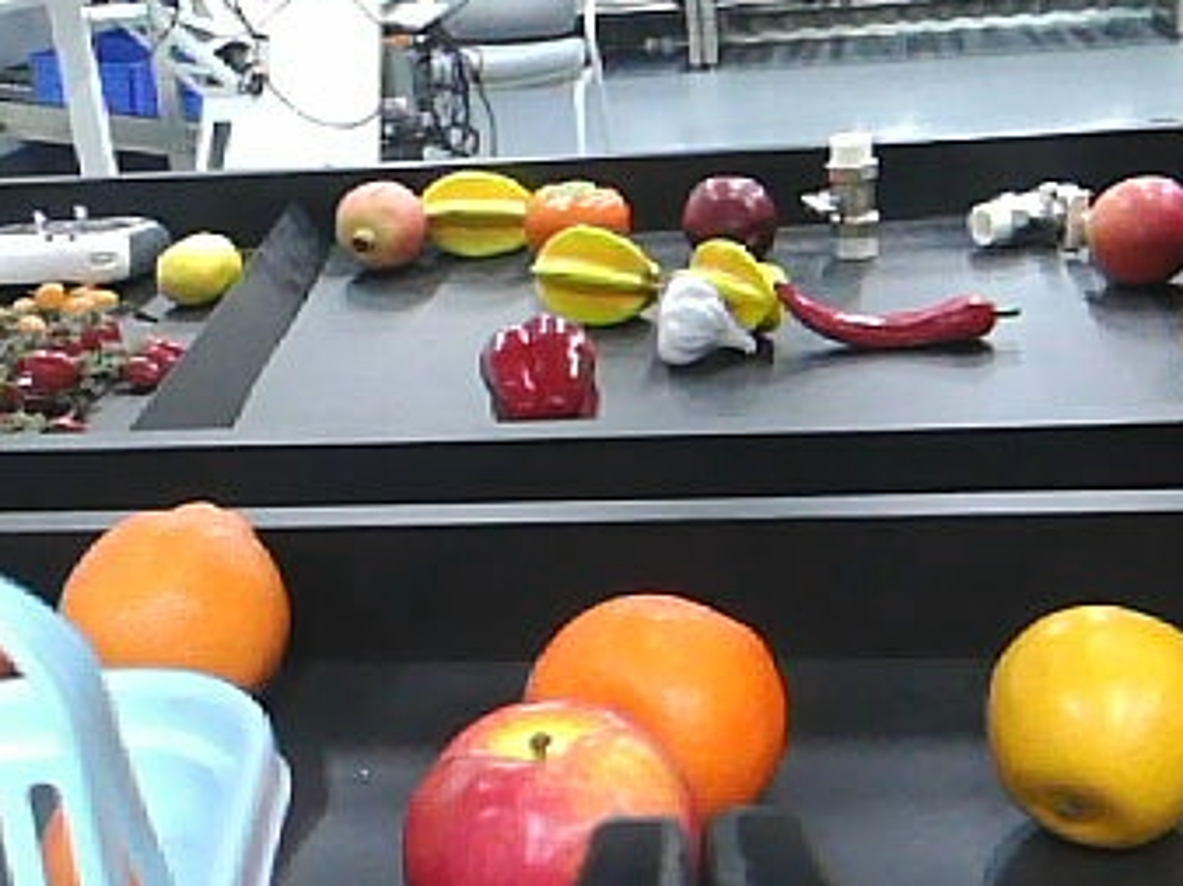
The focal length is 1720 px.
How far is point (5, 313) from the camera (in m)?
1.38
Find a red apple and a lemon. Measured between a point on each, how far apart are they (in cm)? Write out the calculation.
Red apple: at (516, 793), depth: about 53.8 cm
Lemon: at (1104, 705), depth: about 59.9 cm
Gap in the image plane: about 19.8 cm
Depth gap = 59.9 - 53.8 = 6.1 cm
Total distance = sqrt(gap in the image plane^2 + depth gap^2) = sqrt(19.8^2 + 6.1^2) = 20.7 cm
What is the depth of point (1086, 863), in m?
0.63
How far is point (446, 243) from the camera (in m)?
1.53
